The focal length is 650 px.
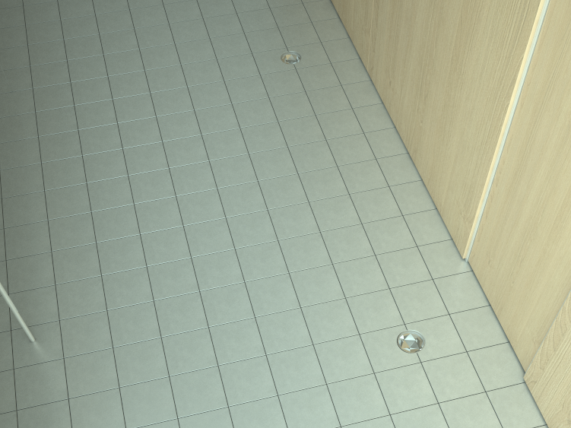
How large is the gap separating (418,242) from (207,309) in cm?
163

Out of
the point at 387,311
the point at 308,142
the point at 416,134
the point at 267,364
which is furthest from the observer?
the point at 308,142

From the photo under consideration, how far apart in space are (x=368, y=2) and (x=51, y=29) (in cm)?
296

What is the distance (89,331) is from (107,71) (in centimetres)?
284

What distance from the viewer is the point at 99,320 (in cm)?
446

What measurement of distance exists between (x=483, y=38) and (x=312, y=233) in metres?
1.66

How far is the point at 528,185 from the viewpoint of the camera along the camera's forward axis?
12.6 ft

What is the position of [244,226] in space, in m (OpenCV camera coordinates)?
(-0.31, 0.10, 5.06)

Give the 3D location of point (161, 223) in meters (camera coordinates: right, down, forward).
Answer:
(-0.92, 0.08, 5.10)

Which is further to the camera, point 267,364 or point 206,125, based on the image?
point 206,125

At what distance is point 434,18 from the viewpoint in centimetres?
482

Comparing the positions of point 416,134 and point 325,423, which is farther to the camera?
point 416,134

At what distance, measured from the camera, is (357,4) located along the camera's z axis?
6380 mm

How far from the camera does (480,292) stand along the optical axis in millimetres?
4556

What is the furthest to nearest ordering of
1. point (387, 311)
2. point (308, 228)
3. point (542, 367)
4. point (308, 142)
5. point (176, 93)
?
point (176, 93) → point (308, 142) → point (308, 228) → point (387, 311) → point (542, 367)

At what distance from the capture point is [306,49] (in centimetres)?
665

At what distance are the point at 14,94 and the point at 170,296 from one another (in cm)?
270

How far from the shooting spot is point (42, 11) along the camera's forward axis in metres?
7.14

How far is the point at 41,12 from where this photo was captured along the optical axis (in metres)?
7.13

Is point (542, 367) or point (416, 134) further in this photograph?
point (416, 134)

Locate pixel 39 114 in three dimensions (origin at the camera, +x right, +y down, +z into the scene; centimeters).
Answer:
(-205, -77, 605)

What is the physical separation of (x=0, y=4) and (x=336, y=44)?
326 cm

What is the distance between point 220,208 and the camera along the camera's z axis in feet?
17.1
